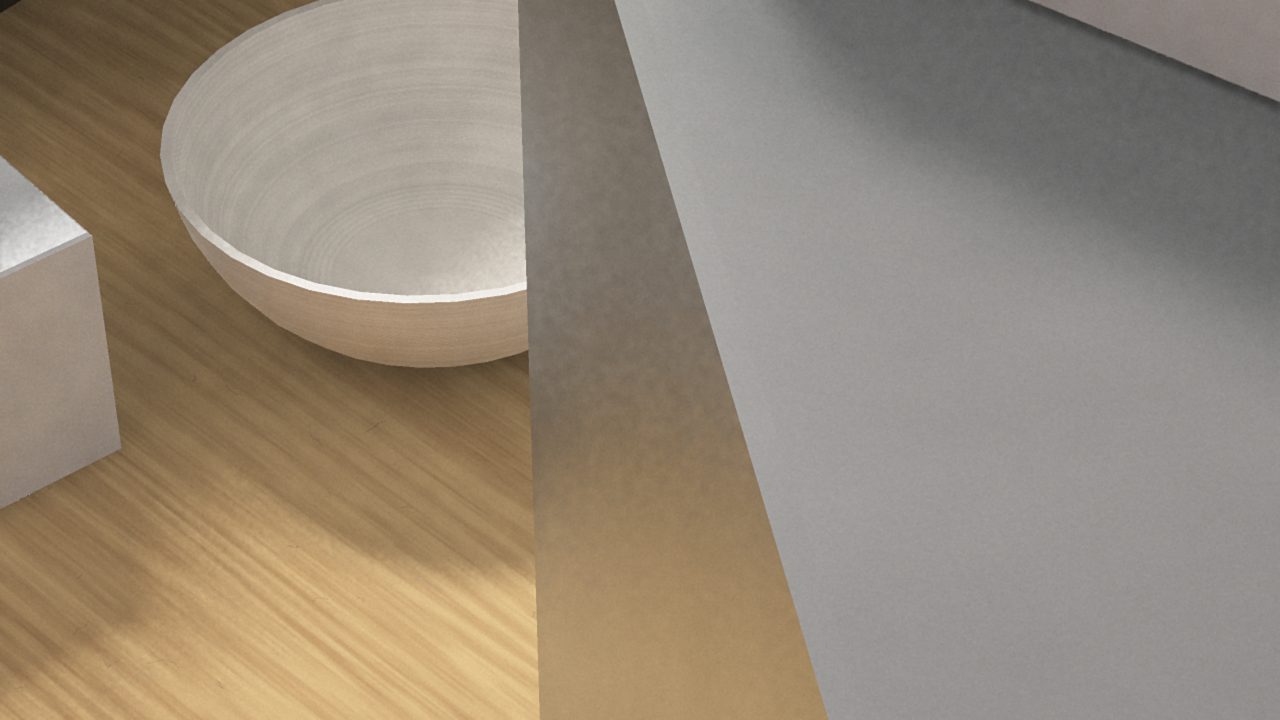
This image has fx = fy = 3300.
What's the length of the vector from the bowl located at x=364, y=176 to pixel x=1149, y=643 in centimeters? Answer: 61.1
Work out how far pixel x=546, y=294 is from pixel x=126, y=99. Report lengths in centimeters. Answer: 42.7
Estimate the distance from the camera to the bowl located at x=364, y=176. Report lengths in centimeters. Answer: 96.1
